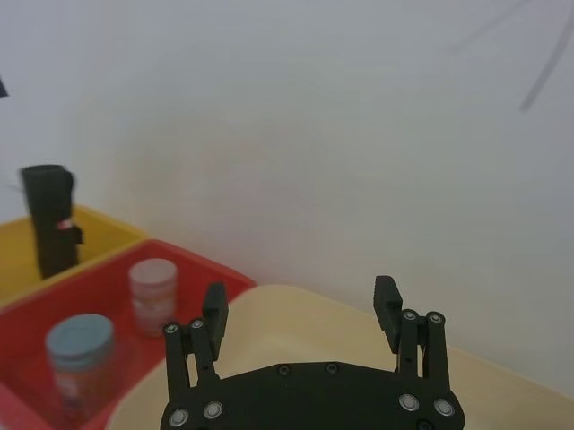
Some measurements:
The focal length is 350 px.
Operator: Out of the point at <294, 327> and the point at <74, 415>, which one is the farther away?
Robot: the point at <294, 327>
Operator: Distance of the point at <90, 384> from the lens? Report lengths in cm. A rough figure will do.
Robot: 30 cm
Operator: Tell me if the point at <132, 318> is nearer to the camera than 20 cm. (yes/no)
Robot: no
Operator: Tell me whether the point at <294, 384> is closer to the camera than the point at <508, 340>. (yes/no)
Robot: yes
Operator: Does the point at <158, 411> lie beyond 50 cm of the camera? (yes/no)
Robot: no
